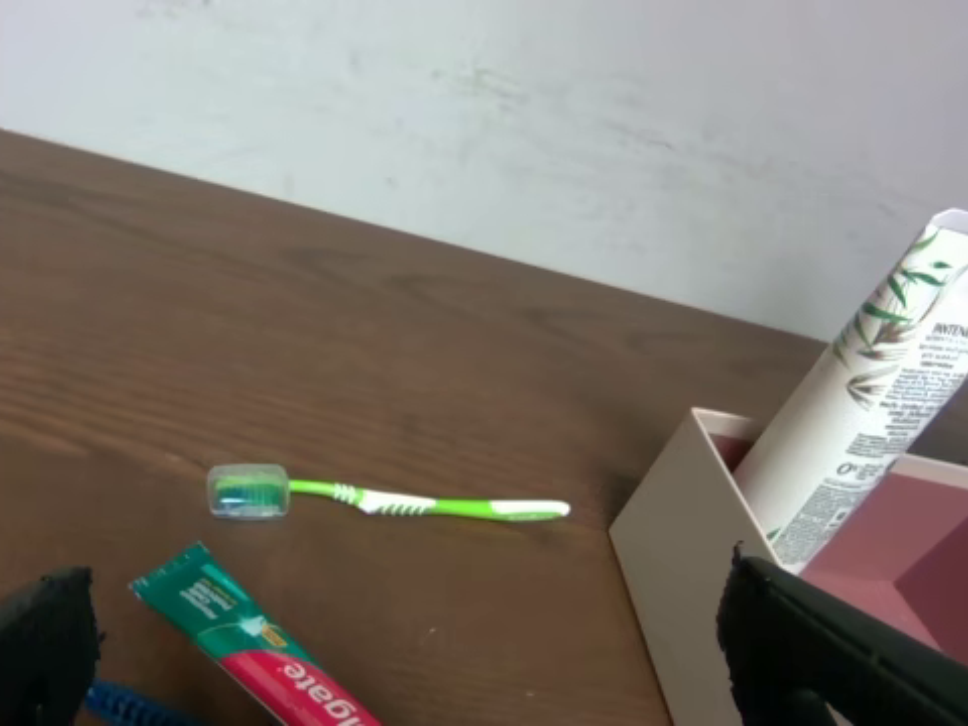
Q1. With the least rotation, the arm should get the red-green toothpaste tube off the edge of the image. Should the camera yaw right or left?
[a] left
[b] right
A1. b

Q2. After mirroring the image left-to-right, is the red-green toothpaste tube on the right or left side?
[a] left
[b] right
A2. b

